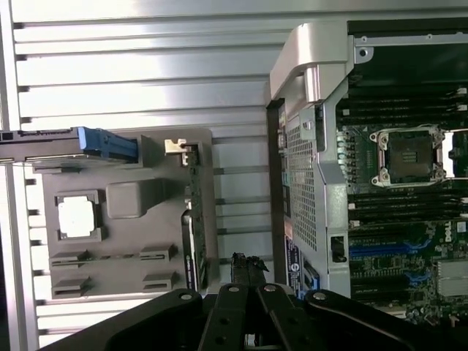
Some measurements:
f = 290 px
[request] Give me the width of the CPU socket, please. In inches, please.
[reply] 3.2 inches
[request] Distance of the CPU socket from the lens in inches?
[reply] 14.3 inches
